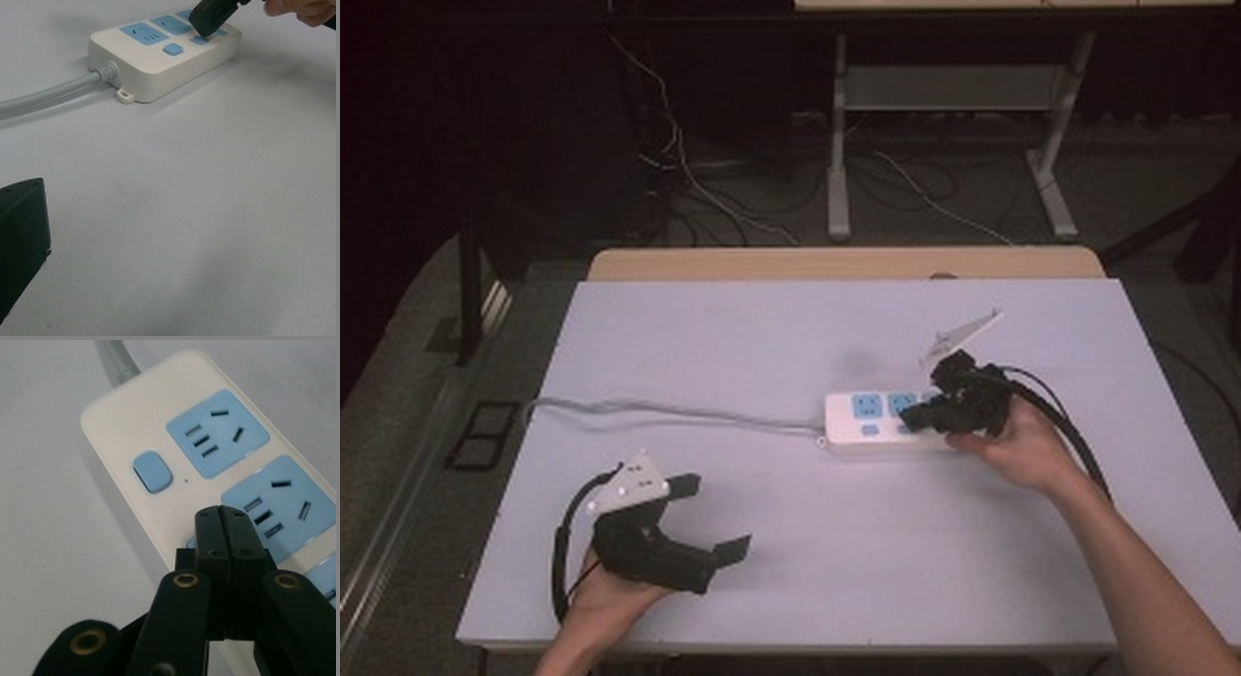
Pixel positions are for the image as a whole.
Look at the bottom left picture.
What's the actual width across the small rounded blue switch button at pixel (150, 470)?
Answer:
12 mm
Let me know the depth of the small rounded blue switch button at pixel (150, 470).
Answer:
127 mm
